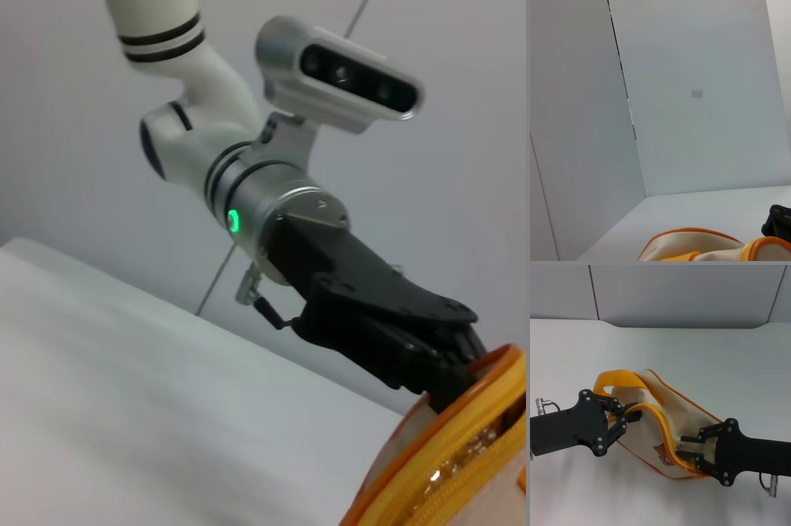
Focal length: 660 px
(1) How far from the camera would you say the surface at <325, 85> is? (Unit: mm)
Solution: approx. 359 millimeters
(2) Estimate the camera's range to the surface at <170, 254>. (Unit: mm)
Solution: approx. 865 millimeters
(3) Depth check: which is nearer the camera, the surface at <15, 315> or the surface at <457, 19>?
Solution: the surface at <15, 315>
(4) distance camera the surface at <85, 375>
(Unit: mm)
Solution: approx. 602 millimeters
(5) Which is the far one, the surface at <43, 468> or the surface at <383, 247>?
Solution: the surface at <383, 247>
